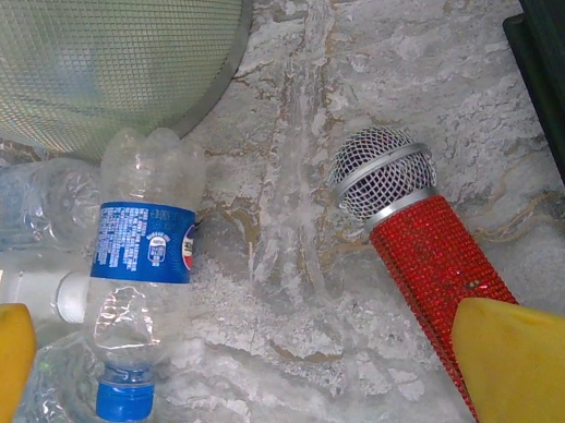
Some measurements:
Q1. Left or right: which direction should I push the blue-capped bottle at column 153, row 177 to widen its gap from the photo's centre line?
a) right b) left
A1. b

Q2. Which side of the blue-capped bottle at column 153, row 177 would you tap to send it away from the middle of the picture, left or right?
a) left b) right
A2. b

